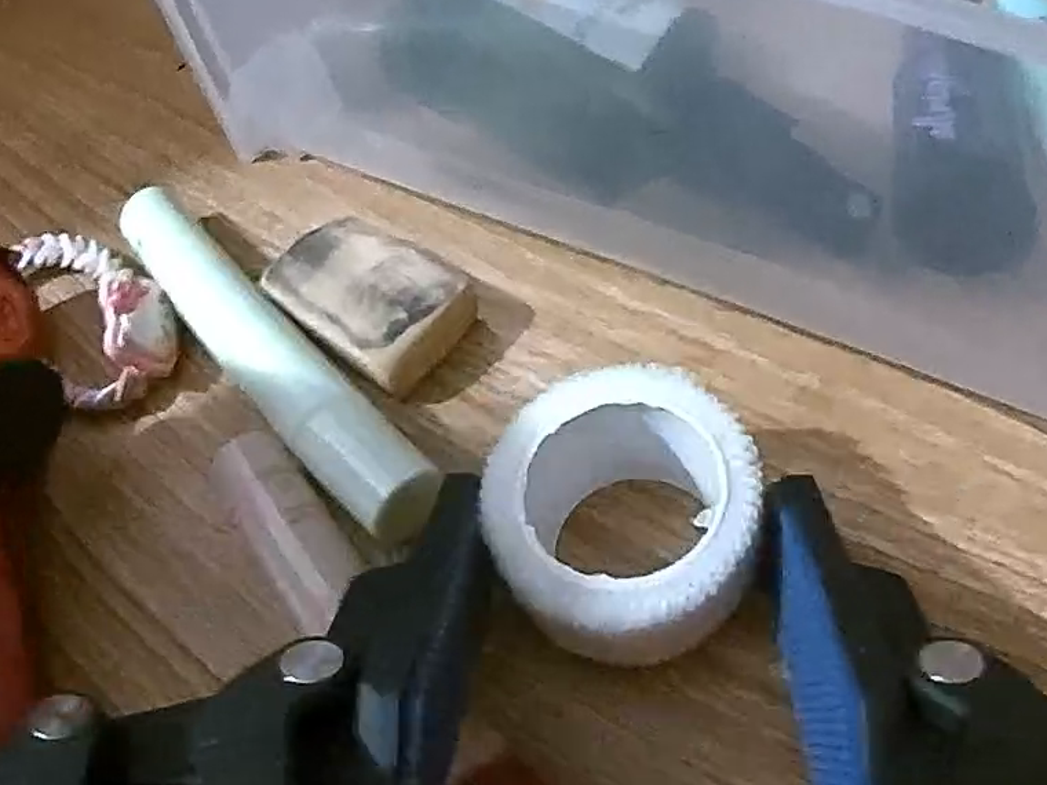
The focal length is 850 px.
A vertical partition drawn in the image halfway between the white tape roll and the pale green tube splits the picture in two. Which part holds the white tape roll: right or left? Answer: Right.
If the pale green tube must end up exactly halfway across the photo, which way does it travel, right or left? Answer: Right.
